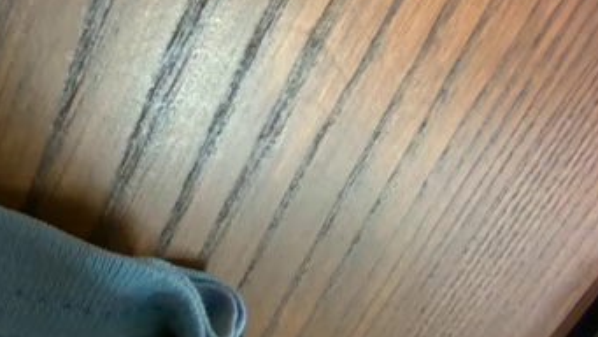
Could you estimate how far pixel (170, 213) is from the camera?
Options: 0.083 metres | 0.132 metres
0.083 metres
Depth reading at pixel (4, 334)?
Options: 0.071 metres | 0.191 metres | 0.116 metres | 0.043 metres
0.071 metres
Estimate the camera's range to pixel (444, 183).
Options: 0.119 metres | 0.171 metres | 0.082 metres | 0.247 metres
0.119 metres
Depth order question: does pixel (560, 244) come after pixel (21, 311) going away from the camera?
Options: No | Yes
Yes
